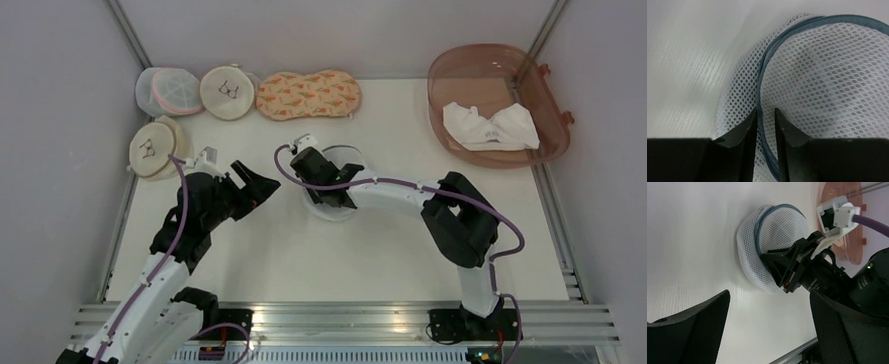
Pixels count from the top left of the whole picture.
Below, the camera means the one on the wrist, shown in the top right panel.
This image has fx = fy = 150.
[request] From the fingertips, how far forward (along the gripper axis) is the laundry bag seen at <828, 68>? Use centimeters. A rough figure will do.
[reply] 2 cm
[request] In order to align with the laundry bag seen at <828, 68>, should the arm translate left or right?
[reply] Right
